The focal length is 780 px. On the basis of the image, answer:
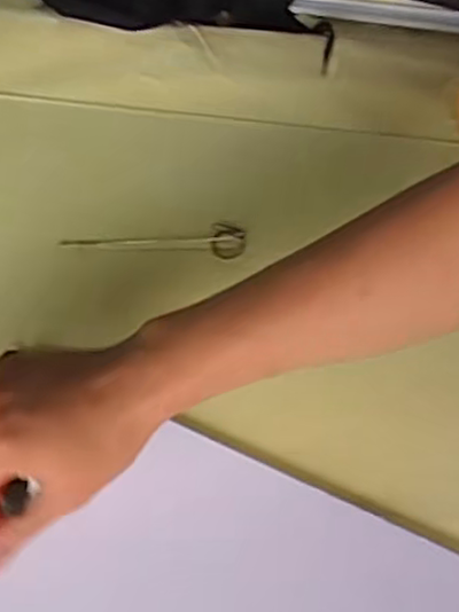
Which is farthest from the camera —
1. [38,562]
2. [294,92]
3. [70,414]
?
[294,92]

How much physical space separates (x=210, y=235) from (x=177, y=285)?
4.5cm

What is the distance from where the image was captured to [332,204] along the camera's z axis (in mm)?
586

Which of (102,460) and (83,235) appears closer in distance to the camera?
(102,460)

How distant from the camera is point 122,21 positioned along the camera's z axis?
26.74 inches

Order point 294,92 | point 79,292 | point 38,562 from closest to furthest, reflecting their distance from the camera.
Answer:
point 38,562, point 79,292, point 294,92

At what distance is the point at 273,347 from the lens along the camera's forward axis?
42.5cm

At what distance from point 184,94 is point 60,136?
0.344 feet

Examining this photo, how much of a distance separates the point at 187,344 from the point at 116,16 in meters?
0.376

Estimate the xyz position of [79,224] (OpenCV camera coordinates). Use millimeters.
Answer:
(-110, -61, 583)

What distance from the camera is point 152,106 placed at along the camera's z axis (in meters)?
0.635

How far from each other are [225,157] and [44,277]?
167mm

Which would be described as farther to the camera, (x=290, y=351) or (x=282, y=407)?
(x=282, y=407)

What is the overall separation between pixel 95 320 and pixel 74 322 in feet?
0.051

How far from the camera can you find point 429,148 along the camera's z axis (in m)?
0.607

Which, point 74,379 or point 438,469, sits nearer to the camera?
point 74,379

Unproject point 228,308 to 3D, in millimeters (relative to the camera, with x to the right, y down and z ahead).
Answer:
(0, 2, 434)

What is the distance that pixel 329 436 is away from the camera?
52.5 centimetres

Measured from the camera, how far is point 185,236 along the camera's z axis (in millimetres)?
578

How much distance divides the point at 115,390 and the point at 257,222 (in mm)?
207

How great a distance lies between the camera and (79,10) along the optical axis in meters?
0.676

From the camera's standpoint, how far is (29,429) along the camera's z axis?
16.07 inches

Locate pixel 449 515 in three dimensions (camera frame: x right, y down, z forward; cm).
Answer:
(14.3, 13.6, 49.8)
